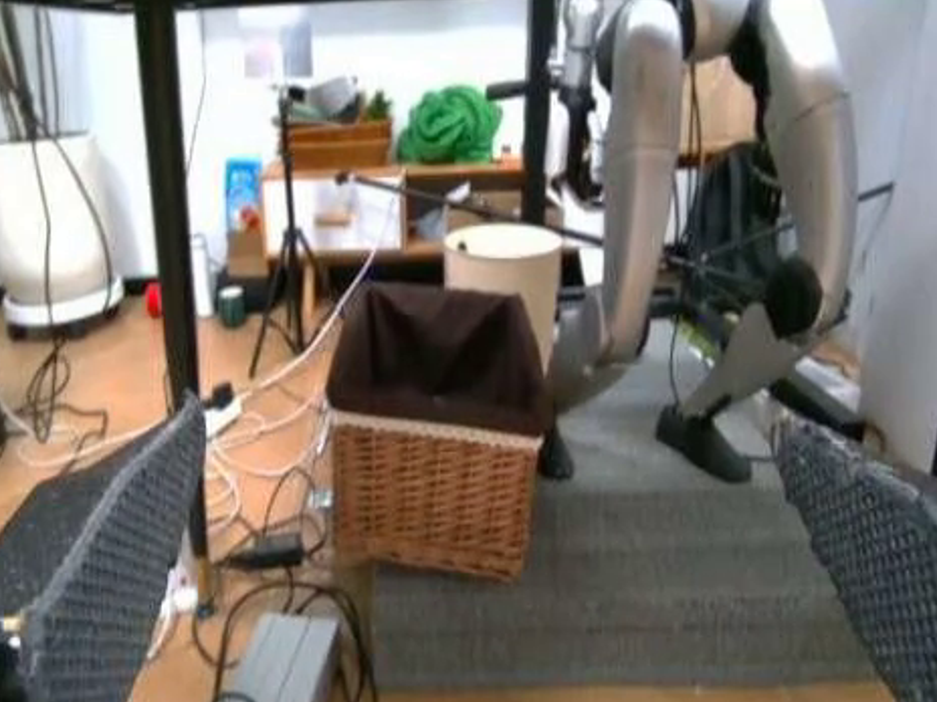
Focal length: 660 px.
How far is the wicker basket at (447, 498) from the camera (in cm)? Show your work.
Real size ≈ 28.4 cm
Endpoints: (336, 482), (530, 510)
Apparent size = sqrt((530 - 336)^2 + (510 - 482)^2) = 196 px
Distance = focal length * real size / apparent size = 660 * 28.4 / 196 = 95.6 cm
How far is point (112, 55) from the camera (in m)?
2.38
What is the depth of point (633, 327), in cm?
100.9
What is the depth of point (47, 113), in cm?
227.7
